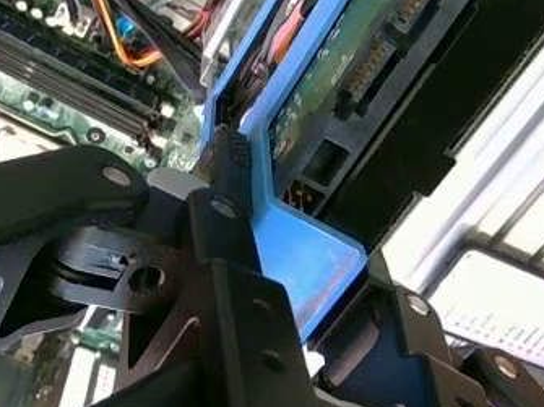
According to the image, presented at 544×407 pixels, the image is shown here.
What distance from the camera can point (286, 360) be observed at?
0.082 meters

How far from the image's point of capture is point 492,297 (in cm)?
50.1

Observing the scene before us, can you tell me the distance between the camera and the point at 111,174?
0.108 m

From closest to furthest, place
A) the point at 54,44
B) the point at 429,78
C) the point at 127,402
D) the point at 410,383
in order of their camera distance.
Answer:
the point at 127,402, the point at 410,383, the point at 429,78, the point at 54,44

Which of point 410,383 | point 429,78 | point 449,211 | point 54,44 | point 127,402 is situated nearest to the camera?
point 127,402

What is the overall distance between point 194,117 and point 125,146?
49 millimetres

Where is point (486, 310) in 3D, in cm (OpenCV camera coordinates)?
(16.7, 8.4, 50.7)

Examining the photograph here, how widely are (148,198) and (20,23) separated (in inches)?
11.88

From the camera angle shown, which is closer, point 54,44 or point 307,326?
point 307,326

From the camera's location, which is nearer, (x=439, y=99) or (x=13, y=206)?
(x=13, y=206)

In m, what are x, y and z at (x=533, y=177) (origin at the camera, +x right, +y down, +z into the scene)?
(0.186, -0.018, 0.469)

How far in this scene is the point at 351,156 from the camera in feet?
0.440

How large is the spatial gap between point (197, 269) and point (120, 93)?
30.8 cm

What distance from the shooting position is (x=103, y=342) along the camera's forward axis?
490mm

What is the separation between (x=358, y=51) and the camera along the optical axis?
130 mm

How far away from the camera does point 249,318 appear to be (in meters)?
0.085

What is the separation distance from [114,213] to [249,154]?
54mm

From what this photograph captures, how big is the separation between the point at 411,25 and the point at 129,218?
64 mm

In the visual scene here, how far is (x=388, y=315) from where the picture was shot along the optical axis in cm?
12.3

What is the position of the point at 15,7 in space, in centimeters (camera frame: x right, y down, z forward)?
(-14.8, -11.3, 36.7)

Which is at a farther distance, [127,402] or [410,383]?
[410,383]

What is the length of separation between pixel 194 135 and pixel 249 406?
35.3 centimetres

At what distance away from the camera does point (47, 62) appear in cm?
37.9
